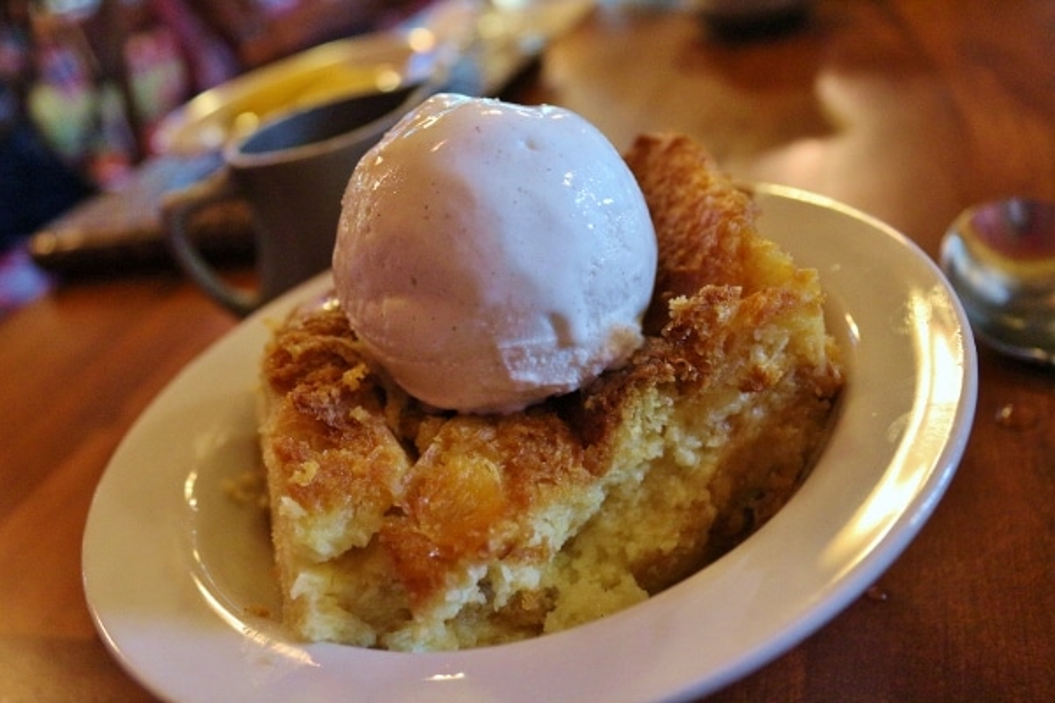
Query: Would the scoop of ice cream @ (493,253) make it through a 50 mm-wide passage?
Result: no
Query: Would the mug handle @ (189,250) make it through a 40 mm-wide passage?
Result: yes
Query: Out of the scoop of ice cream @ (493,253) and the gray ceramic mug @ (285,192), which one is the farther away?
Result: the gray ceramic mug
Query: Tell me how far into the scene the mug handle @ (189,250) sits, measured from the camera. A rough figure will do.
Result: 410 mm
